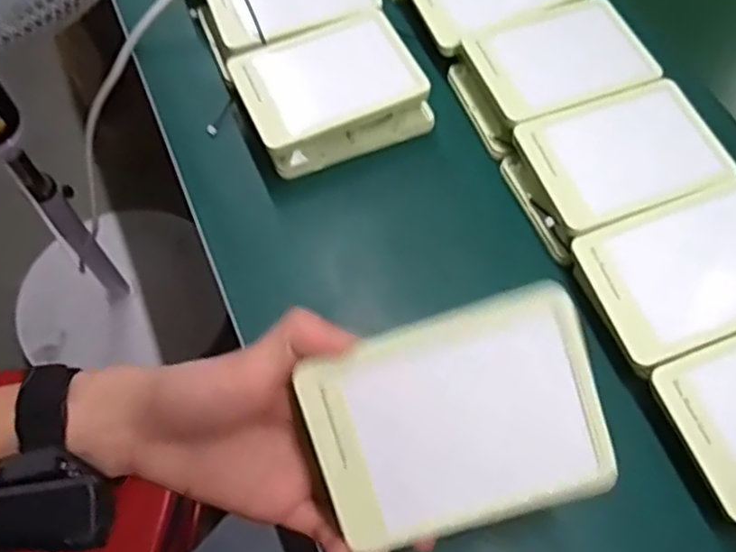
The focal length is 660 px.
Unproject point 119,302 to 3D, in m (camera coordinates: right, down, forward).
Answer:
(-0.457, 0.050, 1.222)

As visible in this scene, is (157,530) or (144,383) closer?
(144,383)

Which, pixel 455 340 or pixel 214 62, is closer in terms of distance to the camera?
pixel 455 340

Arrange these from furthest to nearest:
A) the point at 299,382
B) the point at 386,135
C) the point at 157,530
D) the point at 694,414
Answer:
the point at 157,530 → the point at 386,135 → the point at 694,414 → the point at 299,382

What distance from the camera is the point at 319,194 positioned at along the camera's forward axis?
0.528m

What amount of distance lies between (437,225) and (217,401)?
25.5 centimetres

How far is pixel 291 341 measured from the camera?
306mm

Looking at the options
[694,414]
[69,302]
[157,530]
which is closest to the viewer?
[694,414]

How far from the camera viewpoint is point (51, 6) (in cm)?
54.9

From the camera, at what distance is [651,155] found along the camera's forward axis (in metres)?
0.586

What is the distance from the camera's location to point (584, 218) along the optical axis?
17.96 inches

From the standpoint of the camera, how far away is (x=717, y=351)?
1.344 feet

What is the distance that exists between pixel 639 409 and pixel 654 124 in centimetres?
27.6

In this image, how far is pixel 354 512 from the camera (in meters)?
0.315

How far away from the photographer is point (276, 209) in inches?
20.50

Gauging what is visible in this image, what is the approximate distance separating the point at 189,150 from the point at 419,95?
18.7cm

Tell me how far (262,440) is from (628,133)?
437mm

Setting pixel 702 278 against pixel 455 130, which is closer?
pixel 455 130

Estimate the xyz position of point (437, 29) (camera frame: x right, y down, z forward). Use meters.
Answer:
(0.059, -0.206, 0.552)

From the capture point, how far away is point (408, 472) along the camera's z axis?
0.311 m

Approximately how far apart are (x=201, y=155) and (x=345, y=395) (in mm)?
292

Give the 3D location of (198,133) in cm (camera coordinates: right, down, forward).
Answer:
(-13.7, -11.5, 53.9)

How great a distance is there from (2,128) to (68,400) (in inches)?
20.47
